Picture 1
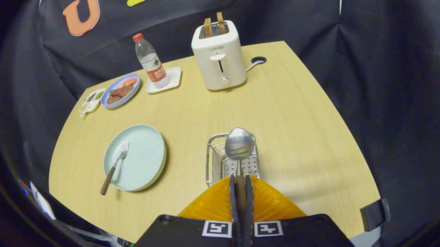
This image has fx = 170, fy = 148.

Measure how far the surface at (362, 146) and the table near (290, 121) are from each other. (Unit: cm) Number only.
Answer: 71.0
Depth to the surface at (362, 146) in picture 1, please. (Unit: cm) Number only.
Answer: 67.4
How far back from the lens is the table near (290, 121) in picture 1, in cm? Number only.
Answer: 36.1
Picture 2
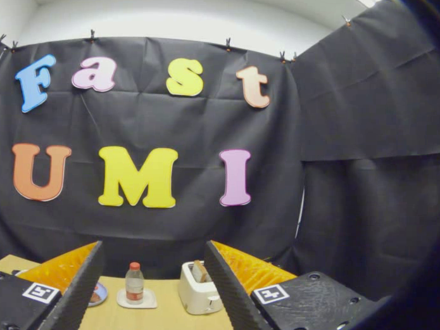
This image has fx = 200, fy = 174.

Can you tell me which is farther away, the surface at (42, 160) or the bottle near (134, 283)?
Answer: surface at (42, 160)
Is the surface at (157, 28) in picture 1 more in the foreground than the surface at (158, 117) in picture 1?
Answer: No
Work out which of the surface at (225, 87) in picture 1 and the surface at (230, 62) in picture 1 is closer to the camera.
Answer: surface at (230, 62) in picture 1
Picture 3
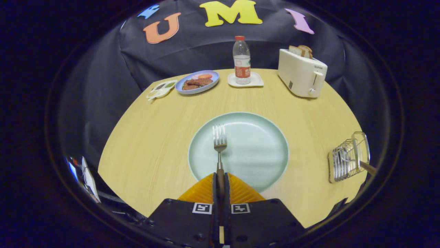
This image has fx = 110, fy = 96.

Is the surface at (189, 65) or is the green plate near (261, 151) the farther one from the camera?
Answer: surface at (189, 65)
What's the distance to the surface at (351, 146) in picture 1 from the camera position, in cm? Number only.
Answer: 27.4
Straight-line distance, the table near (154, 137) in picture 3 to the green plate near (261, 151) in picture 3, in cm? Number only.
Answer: 29.7
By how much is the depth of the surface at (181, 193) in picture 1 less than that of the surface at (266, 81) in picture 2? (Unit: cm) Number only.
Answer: 76.4
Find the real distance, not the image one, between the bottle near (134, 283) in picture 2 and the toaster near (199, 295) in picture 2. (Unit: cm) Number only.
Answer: 20.4
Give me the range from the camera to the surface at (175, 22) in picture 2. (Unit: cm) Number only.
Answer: 94.4
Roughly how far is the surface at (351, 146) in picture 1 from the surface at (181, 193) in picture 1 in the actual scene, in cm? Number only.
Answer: 36.7
